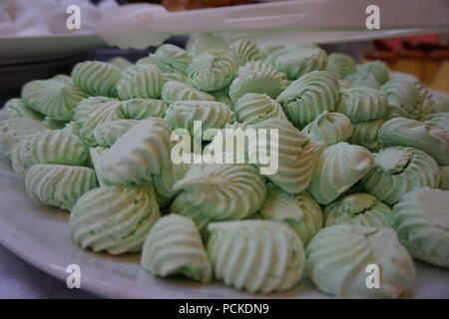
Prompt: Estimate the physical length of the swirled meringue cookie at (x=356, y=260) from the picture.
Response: About 4.0cm.

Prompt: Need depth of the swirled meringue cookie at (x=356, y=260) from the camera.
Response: About 26.0cm.

